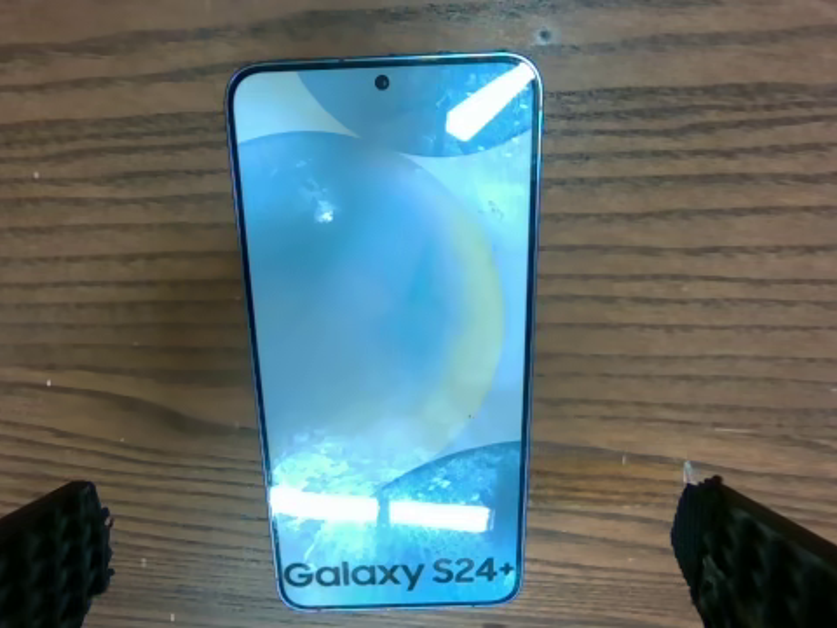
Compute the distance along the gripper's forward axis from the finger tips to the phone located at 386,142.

7.0 centimetres.

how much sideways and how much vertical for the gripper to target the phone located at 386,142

Right by 0.2 centimetres, up by 5.0 centimetres.

